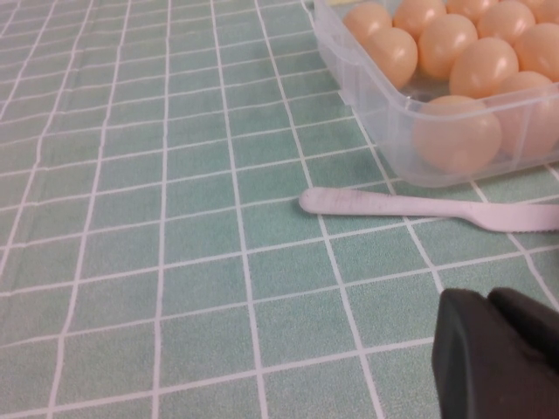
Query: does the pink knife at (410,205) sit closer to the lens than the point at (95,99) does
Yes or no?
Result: Yes.
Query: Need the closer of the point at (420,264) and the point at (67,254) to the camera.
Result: The point at (420,264).
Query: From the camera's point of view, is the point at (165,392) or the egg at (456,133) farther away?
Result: The egg at (456,133).
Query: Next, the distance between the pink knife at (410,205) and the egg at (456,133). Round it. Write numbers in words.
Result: Five centimetres.
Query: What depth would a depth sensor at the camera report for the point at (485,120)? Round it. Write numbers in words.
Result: Twenty-nine centimetres.
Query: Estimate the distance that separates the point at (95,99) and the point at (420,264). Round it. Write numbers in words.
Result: Thirty-three centimetres.
